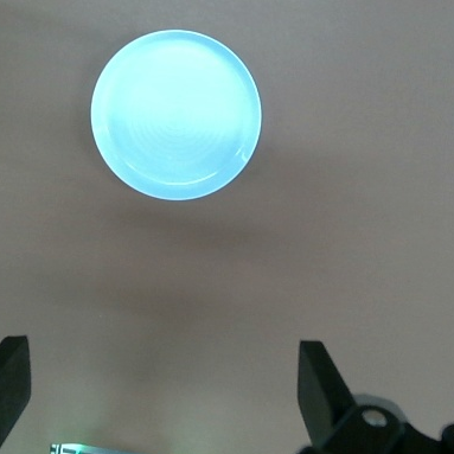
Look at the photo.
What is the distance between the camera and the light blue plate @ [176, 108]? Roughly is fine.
roughly 51 centimeters
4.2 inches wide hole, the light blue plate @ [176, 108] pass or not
nope
